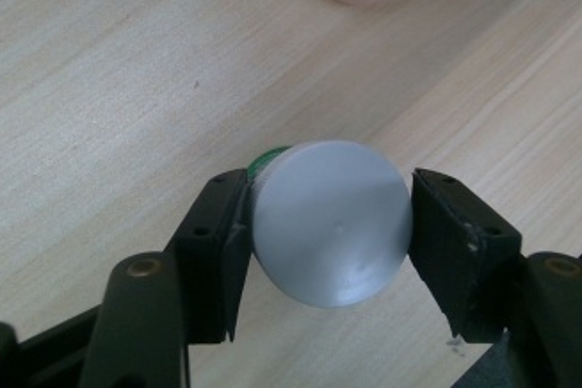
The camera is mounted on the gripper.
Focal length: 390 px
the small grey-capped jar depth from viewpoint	8.4 cm
